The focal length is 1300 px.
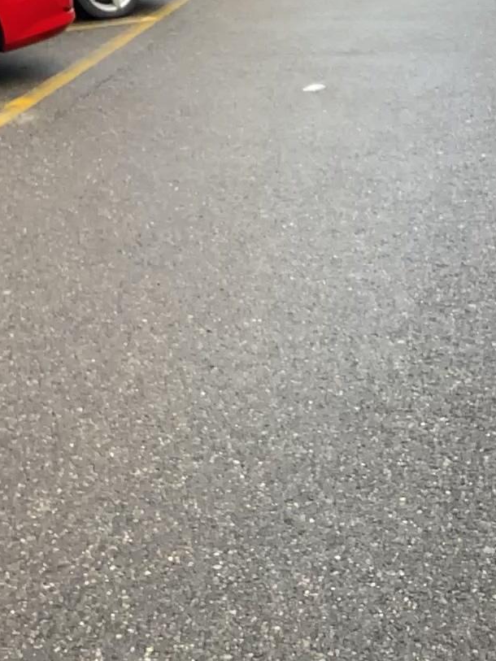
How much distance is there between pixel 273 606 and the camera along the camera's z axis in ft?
8.89

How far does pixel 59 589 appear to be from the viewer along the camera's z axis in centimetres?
280

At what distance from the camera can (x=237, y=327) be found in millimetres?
4098

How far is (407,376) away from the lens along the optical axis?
12.3 ft

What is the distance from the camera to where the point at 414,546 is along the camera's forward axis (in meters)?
2.90

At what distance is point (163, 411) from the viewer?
11.7ft

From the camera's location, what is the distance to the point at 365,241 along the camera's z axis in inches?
187
